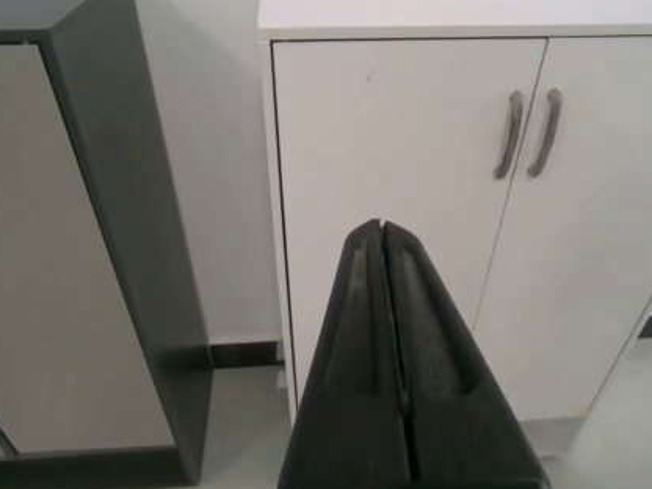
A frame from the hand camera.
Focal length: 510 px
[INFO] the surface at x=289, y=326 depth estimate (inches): 24
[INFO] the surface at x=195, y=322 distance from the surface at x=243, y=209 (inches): 9
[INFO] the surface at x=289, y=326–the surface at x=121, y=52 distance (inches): 14
